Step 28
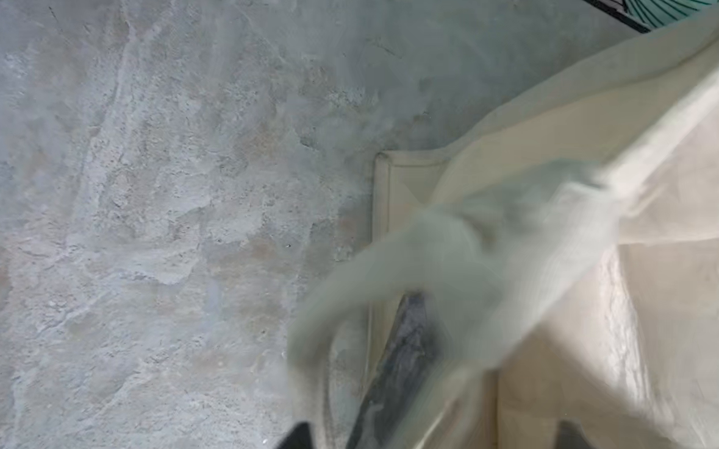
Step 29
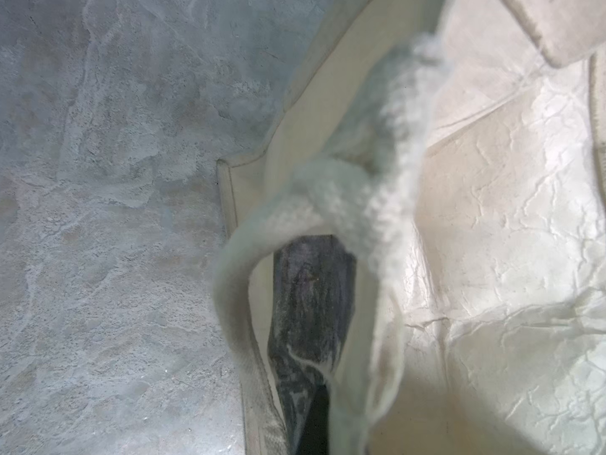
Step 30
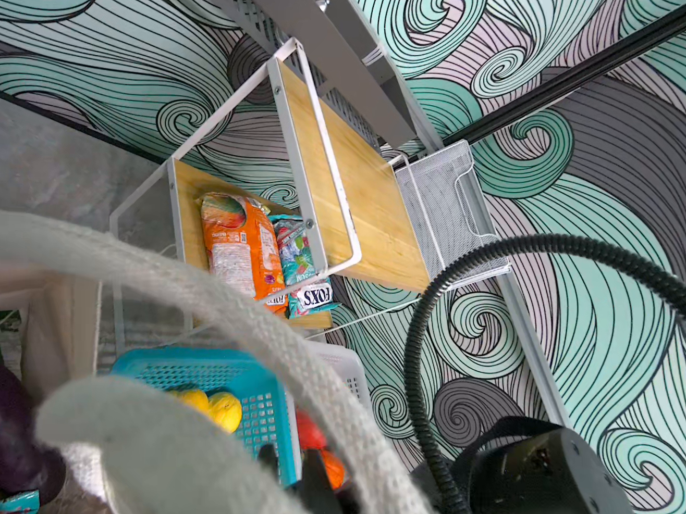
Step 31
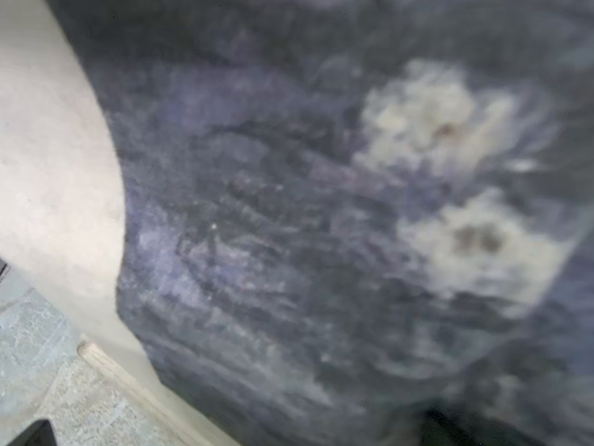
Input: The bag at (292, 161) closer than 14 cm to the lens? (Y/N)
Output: Y
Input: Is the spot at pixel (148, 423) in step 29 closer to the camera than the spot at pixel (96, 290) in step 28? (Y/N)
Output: Y
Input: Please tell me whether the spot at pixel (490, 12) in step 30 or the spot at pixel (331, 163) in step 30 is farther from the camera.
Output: spot at pixel (490, 12) in step 30
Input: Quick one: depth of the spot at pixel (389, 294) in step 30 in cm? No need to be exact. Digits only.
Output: 90
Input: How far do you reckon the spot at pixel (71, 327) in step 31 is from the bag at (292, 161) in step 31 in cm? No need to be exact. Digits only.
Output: 24
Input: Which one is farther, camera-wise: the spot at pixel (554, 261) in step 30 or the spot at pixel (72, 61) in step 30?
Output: spot at pixel (554, 261) in step 30
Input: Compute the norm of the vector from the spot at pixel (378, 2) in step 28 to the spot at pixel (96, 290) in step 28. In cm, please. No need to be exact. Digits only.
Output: 28
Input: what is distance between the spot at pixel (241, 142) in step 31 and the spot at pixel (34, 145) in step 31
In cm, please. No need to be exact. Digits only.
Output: 5
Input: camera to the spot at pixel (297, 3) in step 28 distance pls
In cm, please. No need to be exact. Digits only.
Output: 33
